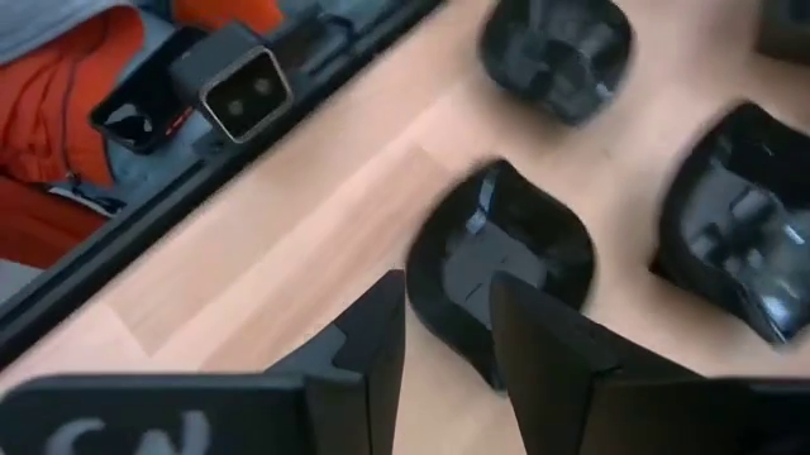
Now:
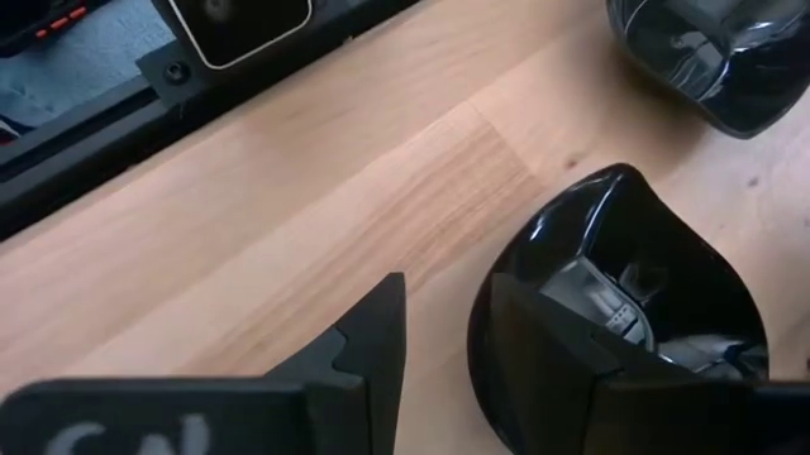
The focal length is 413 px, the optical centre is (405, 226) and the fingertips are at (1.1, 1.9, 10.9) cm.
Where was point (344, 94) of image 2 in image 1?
[320, 141]
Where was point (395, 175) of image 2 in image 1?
[357, 190]
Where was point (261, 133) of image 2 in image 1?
[269, 176]
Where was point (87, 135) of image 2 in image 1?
[166, 197]
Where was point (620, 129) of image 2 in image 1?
[511, 134]
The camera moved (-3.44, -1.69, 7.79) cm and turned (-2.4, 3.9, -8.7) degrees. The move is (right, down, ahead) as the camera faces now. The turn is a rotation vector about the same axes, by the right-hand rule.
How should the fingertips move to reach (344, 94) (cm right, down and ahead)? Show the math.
Match in image 1: (320, 141)
Lens distortion: small
Without the rotation = (320, 141) rotated by (2.4, -3.9, 8.7) degrees = (305, 107)
Shift in x = 305 - 344 = -39 px
Pixels from centre = 305 - 405 = -100 px
Depth = (focal length · move right - pixels from centre · move ahead) / shift = (413 · (-3.44) - (-100) · 7.79) / (-39) = (-1420.72 - (-779)) / (-39) = -641.72 / (-39) = 16.5 cm
Right of the camera = (x - centre x) · depth / focal length = (344 - 405) · 16.5 / 413 = -2.4 cm
Down from the camera = (y - centre y) · depth / focal length = (94 - 226) · 16.5 / 413 = -5.3 cm
Offset = (right, down, depth) - fingertips = (-2.4, -5.3, 16.5) - (1.1, 1.9, 10.9) = (-3.5, -7.2, 5.6) cm
Between the fingers? no
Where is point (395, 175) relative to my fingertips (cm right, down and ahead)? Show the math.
Match in image 1: (357, 190)
Lens distortion: small
Without the rotation = (357, 190) rotated by (2.4, -3.9, 8.7) degrees = (335, 163)
Shift in x = 335 - 395 = -60 px
Pixels from centre = 335 - 405 = -70 px
Depth = (focal length · move right - pixels from centre · move ahead) / shift = (413 · (-3.44) - (-70) · 7.79) / (-60) = (-1420.72 - (-545.3)) / (-60) = -875.42 / (-60) = 14.6 cm
Right of the camera = (x - centre x) · depth / focal length = (395 - 405) · 14.6 / 413 = -0.4 cm
Down from the camera = (y - centre y) · depth / focal length = (175 - 226) · 14.6 / 413 = -1.8 cm
Offset = (right, down, depth) - fingertips = (-0.4, -1.8, 14.6) - (1.1, 1.9, 10.9) = (-1.5, -3.7, 3.7) cm
Between the fingers? no
